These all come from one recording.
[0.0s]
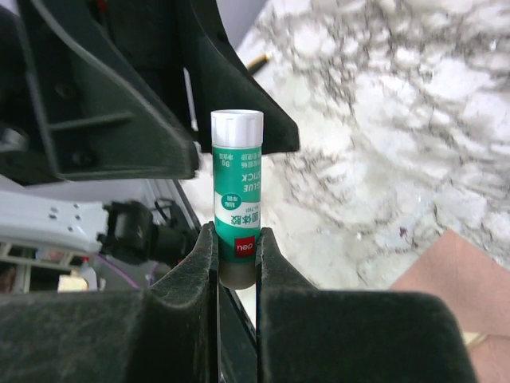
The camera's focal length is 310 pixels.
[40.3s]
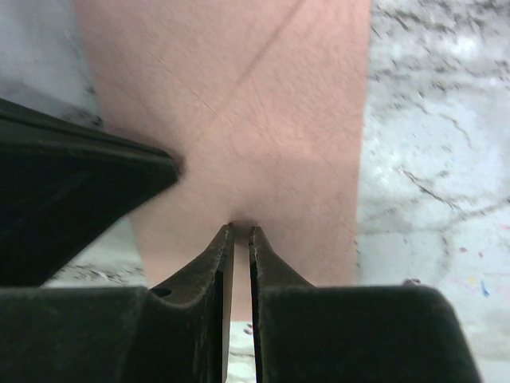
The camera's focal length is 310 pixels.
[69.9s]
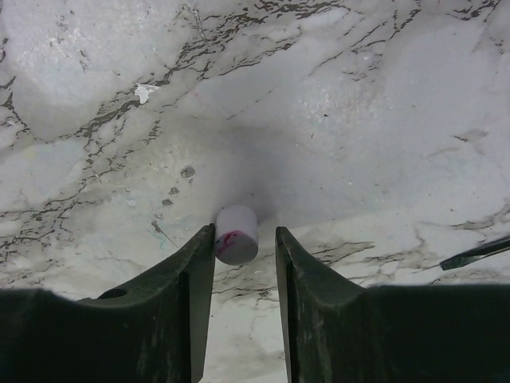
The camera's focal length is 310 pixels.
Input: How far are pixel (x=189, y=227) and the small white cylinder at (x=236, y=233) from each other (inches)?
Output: 1.3 inches
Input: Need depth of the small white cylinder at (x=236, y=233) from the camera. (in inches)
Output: 5.2 inches
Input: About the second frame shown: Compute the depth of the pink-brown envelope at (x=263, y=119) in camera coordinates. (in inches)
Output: 5.1 inches
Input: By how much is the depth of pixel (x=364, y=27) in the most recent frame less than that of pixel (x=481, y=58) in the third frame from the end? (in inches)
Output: 7.4 inches
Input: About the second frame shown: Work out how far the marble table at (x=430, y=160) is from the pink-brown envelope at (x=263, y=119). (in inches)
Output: 2.9 inches
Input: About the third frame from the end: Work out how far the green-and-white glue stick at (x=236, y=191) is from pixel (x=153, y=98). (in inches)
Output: 1.7 inches
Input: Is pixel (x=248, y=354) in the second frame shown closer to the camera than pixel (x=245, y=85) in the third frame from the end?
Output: No
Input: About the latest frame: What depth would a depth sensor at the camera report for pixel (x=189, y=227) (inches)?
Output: 6.1 inches
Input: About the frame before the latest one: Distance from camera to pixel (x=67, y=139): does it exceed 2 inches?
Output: Yes
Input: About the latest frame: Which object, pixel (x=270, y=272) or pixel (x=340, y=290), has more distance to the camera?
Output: Pixel (x=270, y=272)
